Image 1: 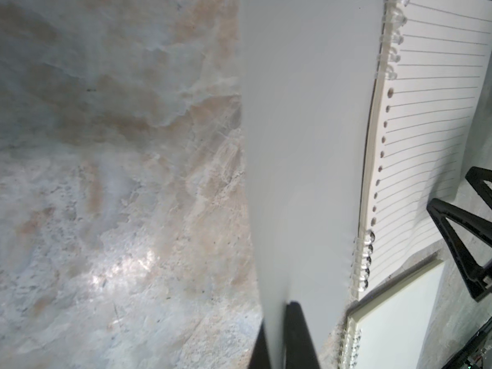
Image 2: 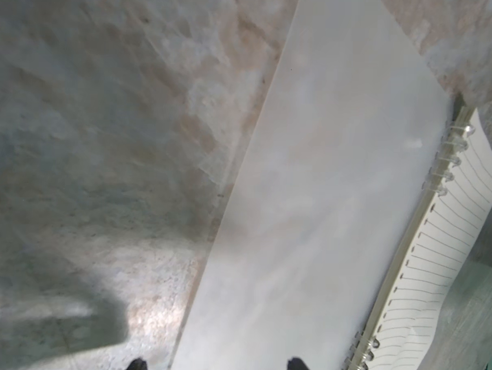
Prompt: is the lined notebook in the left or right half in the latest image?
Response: right

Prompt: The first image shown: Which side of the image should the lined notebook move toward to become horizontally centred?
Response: left

